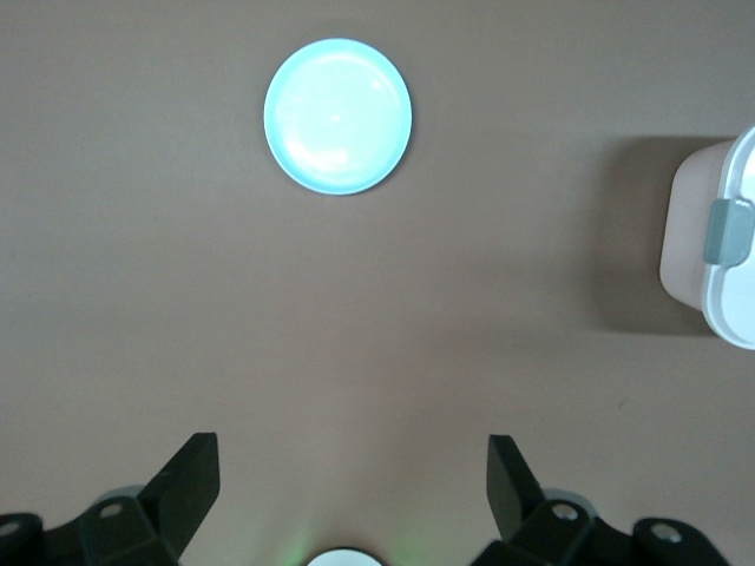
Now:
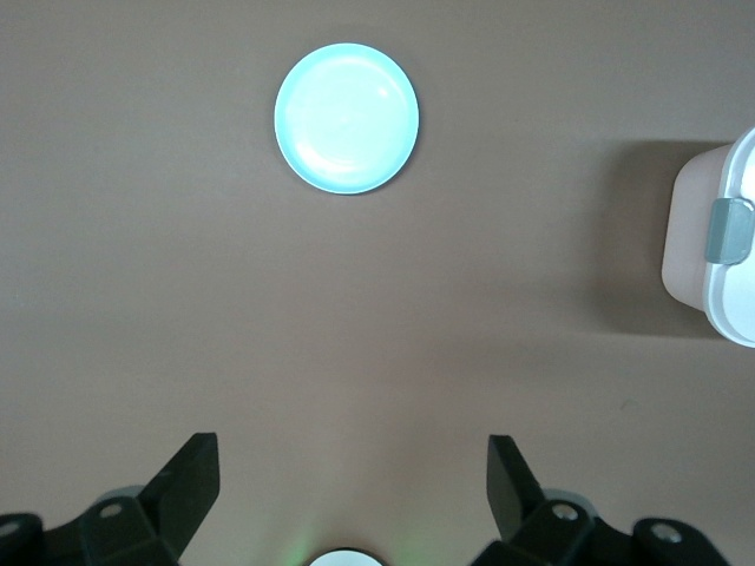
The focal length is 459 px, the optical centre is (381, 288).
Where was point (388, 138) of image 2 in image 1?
[381, 136]
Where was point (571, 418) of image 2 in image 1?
[568, 417]
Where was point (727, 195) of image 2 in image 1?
[726, 195]
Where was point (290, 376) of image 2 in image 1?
[286, 378]
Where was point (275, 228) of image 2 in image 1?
[267, 229]
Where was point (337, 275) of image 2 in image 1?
[331, 276]
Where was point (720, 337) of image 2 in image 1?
[718, 338]
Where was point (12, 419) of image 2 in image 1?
[8, 422]
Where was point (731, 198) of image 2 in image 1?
[731, 199]
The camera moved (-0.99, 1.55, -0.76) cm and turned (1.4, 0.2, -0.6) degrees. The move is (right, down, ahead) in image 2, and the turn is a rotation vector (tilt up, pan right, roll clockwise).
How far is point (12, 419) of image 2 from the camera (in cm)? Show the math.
In image 1: (8, 422)
Lens distortion: small
Without the rotation = (8, 422) rotated by (-1.4, -0.2, 0.6) degrees = (1, 431)
Shift in y = 431 − 419 = 12 px
Pixels from centre = 431 − 288 = 143 px
Depth = (focal length × move down − pixels from centre × move ahead) ÷ shift = (459 × 1.55 − 143 × (-0.76)) ÷ 12 = (711.45 − (-108.68)) ÷ 12 = 820.13 ÷ 12 = 68.3 cm
